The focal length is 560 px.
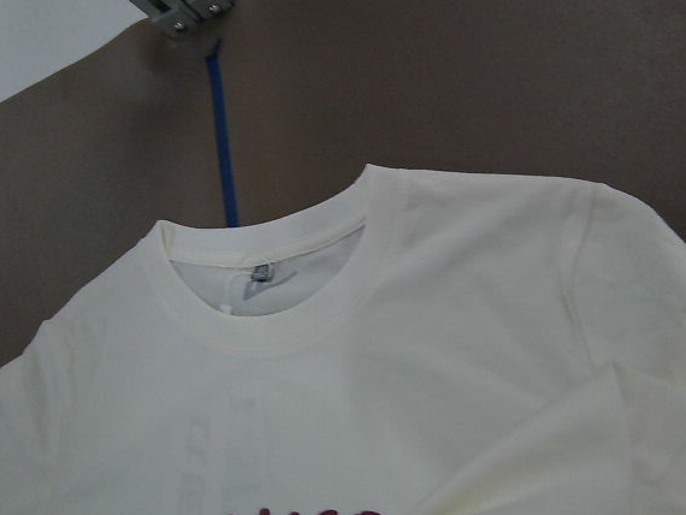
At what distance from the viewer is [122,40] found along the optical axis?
47.7 centimetres

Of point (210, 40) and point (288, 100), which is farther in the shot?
point (210, 40)

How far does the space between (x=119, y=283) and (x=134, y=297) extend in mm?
19

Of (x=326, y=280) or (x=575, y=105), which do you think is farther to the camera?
(x=326, y=280)

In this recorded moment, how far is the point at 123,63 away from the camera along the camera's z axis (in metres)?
0.47

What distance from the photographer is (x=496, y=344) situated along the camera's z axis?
0.30 metres

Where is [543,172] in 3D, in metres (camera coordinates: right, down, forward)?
(0.110, -0.047, 0.303)

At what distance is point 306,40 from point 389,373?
237 millimetres

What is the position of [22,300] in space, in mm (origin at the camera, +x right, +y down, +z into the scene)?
(-266, 36, 468)

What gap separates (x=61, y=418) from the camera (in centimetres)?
42.1

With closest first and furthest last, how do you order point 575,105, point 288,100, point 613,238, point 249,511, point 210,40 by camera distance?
1. point 613,238
2. point 575,105
3. point 249,511
4. point 288,100
5. point 210,40

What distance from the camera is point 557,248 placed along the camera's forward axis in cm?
29.2

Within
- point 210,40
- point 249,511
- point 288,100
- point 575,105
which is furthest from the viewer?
point 210,40

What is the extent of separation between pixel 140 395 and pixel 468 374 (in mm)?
233

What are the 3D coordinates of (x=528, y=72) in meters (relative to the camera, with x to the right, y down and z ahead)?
(0.107, -0.106, 0.318)

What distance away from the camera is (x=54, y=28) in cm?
70.4

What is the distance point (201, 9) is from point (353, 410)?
0.31 meters

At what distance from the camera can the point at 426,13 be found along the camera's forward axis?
35.5cm

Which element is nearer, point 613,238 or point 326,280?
point 613,238

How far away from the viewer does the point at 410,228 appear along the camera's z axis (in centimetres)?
33.1

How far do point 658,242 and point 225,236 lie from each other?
26.5 cm

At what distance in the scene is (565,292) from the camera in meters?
0.29

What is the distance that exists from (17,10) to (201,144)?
0.53m
